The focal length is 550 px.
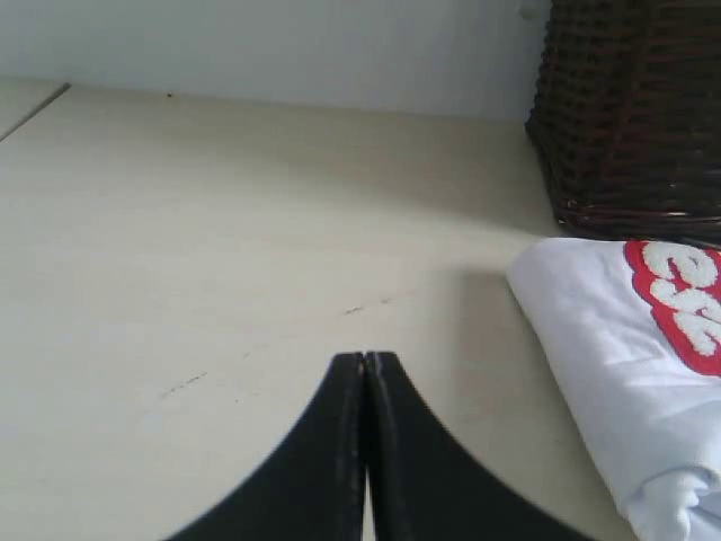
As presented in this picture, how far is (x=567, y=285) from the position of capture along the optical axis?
13.97 inches

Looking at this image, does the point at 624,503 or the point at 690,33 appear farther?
the point at 690,33

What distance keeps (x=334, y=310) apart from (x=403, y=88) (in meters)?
0.365

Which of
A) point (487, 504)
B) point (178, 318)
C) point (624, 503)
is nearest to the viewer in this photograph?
point (487, 504)

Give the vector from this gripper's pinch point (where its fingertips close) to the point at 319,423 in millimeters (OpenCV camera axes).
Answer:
(-8, -4, -33)

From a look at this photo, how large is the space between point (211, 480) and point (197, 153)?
14.13 inches

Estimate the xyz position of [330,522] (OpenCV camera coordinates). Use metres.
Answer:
(-0.003, 0.030, 0.061)

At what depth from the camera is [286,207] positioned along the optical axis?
1.599ft

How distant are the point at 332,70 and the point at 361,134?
0.093 m

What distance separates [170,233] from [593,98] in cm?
34.7

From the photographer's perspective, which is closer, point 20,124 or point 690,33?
point 690,33

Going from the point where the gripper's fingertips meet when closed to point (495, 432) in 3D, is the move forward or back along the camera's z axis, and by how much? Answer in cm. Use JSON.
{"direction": "forward", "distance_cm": 19.2}

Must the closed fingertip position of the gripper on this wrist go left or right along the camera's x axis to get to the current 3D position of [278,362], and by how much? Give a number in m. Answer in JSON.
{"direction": "left", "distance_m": 0.051}

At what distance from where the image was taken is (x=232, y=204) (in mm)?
485

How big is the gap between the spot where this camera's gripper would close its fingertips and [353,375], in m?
0.019

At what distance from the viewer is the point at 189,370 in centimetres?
33.4

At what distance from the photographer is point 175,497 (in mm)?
270

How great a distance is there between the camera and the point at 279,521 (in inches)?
2.42

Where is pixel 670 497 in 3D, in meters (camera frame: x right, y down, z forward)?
(0.135, 0.109, 0.242)

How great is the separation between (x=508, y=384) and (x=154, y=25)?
54.7cm

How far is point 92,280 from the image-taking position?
394 millimetres

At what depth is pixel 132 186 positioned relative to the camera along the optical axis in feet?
1.632

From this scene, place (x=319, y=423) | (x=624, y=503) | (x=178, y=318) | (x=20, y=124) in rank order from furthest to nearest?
1. (x=20, y=124)
2. (x=178, y=318)
3. (x=624, y=503)
4. (x=319, y=423)

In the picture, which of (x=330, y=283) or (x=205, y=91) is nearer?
(x=330, y=283)

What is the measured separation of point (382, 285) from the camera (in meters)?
0.409

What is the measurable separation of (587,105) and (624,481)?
0.954 ft

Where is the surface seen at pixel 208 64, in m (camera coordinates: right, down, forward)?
(-0.175, -0.212, 0.654)
